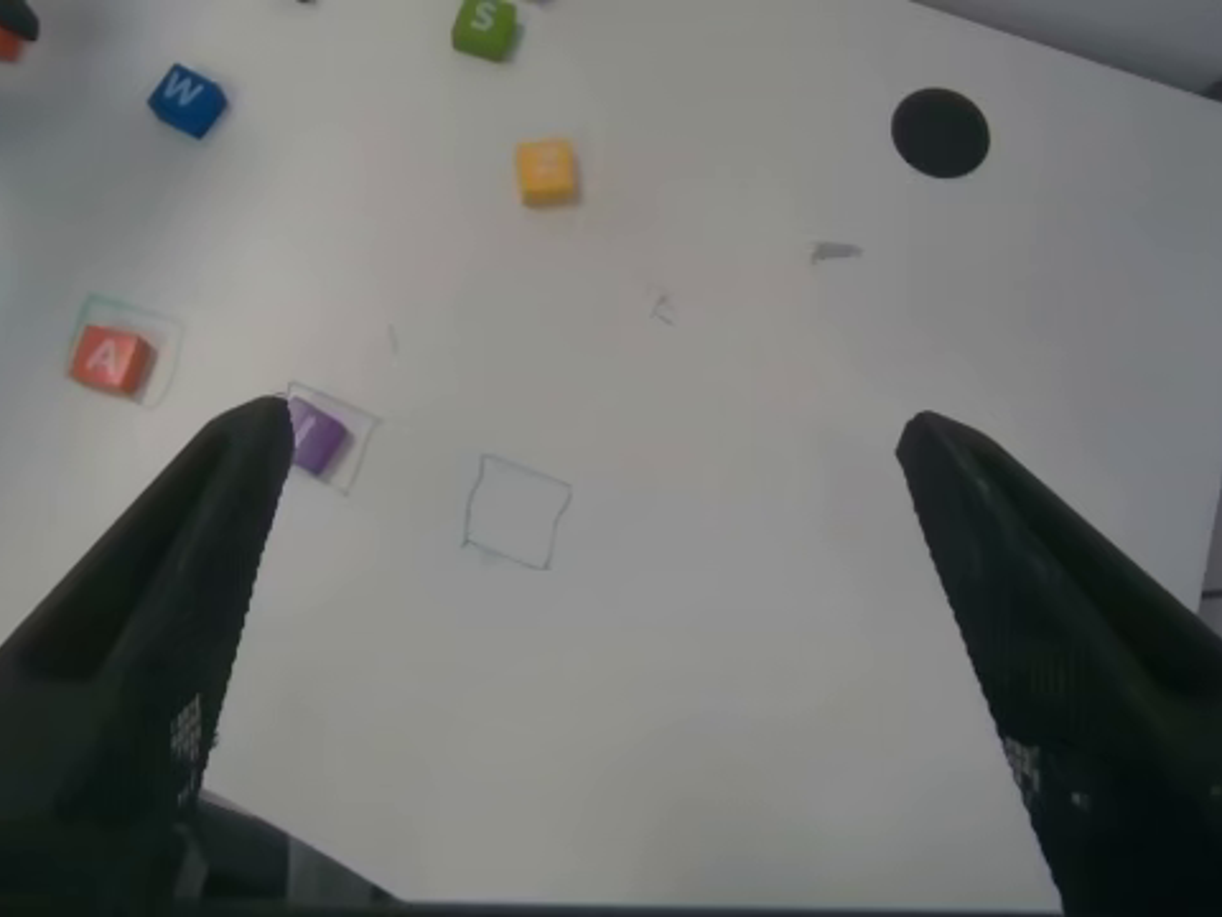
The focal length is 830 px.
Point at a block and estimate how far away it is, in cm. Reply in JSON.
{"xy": [189, 100], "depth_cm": 45.4}
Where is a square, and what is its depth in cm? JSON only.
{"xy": [518, 497], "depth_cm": 43.7}
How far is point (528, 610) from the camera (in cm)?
42.7
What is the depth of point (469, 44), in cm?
47.6
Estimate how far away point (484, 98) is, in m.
0.480
